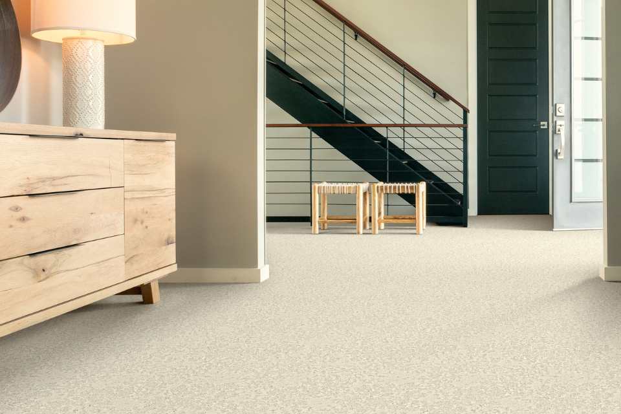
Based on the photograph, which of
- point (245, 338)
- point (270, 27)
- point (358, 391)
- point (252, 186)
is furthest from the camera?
point (270, 27)

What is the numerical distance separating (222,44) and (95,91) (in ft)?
2.74

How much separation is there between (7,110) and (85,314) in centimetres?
78

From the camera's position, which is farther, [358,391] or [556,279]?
[556,279]

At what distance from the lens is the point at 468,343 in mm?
2072

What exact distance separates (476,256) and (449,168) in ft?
10.2

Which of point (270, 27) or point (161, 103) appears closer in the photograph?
point (161, 103)

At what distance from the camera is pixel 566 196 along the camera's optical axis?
18.1ft

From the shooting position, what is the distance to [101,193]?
7.26ft

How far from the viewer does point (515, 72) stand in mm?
7391

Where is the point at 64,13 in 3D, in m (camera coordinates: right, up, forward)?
(-0.84, 0.66, 2.36)

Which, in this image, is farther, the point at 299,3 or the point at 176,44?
the point at 299,3

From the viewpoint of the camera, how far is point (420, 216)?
5.49m

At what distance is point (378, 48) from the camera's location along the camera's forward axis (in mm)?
6824

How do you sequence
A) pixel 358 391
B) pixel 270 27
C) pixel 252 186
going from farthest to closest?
1. pixel 270 27
2. pixel 252 186
3. pixel 358 391

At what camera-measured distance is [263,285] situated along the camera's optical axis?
3129 millimetres

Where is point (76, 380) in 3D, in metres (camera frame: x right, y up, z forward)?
(-0.59, -0.43, 1.73)

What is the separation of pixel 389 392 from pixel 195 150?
1.86m

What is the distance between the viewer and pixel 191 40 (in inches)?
126

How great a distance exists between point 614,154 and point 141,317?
2289 mm

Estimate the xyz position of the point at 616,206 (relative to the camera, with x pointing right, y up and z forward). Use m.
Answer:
(1.44, 0.00, 3.26)

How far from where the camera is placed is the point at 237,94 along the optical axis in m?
3.18

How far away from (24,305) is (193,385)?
0.51 meters
